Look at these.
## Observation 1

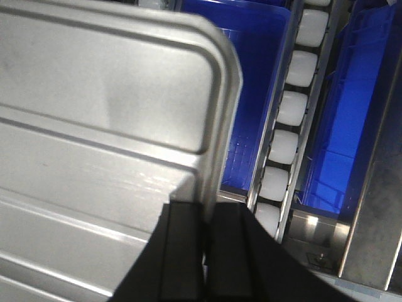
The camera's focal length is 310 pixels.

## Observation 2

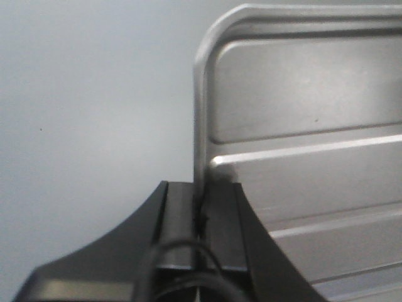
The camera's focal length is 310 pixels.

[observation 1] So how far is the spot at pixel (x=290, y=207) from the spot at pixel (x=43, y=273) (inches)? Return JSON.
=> {"estimate_in": 8.7}
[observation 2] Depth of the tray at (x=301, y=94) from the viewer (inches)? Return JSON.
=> {"estimate_in": 5.0}
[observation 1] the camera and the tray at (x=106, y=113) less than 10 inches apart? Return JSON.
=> {"estimate": true}
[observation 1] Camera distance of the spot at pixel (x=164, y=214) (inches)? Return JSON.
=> {"estimate_in": 4.1}
